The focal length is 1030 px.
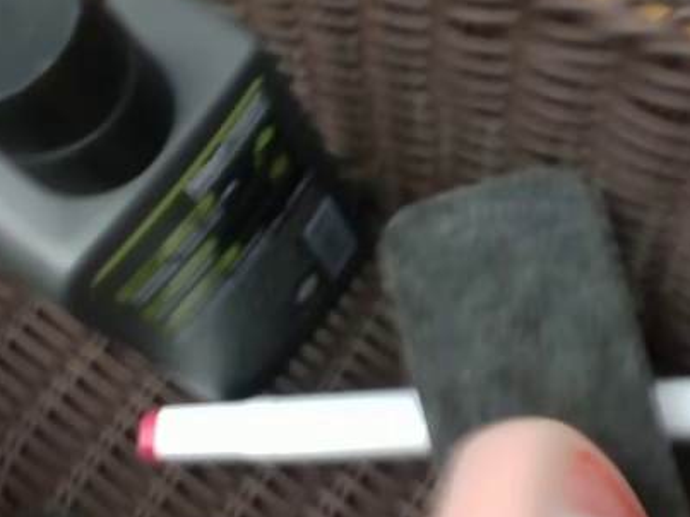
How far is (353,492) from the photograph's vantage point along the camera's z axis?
0.284m

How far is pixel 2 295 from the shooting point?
327 mm

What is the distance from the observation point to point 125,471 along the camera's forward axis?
0.299 m

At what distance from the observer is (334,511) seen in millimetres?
283

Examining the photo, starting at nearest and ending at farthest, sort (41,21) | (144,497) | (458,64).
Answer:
(41,21)
(458,64)
(144,497)

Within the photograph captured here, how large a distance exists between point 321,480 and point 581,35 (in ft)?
0.463

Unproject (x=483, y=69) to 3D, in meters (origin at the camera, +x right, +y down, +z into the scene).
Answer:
(0.033, -0.045, 0.245)

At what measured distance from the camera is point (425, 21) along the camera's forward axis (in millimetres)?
247

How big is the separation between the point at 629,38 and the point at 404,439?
0.370 feet

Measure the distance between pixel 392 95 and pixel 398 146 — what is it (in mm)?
20

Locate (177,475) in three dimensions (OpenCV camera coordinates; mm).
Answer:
(-48, 62, 295)

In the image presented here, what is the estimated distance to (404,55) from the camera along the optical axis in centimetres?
26.1

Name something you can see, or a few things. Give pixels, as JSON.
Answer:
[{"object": "eraser", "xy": [517, 322]}, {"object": "white-pink marker", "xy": [279, 430]}, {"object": "pump bottle", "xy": [144, 204]}]

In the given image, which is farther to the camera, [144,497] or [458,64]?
[144,497]

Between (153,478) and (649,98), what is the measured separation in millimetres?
173

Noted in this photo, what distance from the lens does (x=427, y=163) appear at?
0.290 metres

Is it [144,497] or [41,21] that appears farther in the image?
[144,497]

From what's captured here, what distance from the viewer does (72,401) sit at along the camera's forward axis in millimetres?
311
